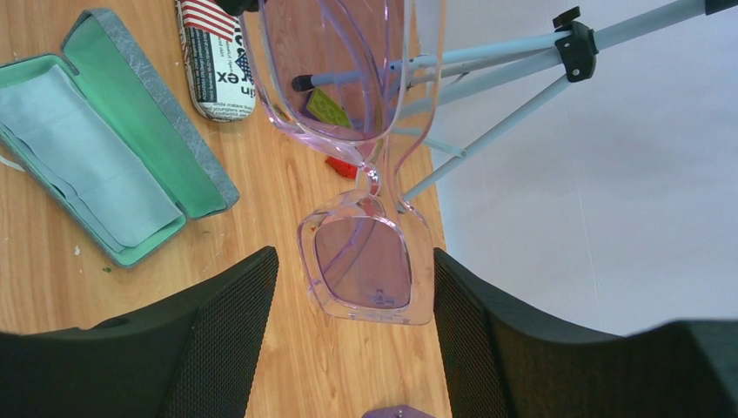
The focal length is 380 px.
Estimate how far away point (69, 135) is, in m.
0.282
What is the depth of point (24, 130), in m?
0.263
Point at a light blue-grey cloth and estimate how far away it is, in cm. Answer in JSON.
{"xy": [47, 113], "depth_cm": 27.6}
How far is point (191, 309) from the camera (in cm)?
8.3
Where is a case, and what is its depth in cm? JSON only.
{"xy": [103, 61], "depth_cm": 26.3}
